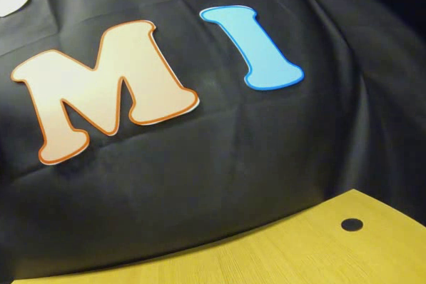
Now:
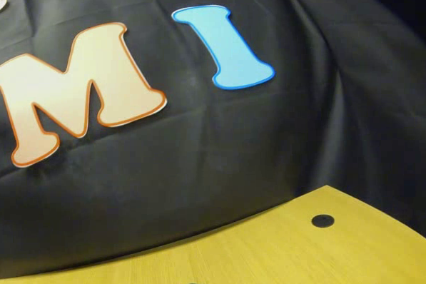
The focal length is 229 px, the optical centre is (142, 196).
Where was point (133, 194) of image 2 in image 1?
[164, 195]
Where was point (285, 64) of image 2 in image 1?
[312, 66]
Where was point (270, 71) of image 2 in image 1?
[299, 73]
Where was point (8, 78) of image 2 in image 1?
[35, 73]
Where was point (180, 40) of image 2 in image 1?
[210, 39]
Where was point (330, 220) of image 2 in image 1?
[358, 223]
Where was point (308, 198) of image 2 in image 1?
[337, 201]
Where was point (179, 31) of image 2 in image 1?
[208, 30]
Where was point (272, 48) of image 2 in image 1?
[299, 50]
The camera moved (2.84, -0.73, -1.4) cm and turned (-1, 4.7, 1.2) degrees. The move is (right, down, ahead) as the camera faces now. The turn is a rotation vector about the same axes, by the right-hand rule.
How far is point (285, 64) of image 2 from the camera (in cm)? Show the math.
Match in image 1: (312, 66)
Lens distortion: too large to triangulate
Estimated depth ~ 41.8 cm
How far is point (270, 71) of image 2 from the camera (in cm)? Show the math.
Match in image 1: (299, 73)
Lens distortion: too large to triangulate
Estimated depth ~ 42.8 cm
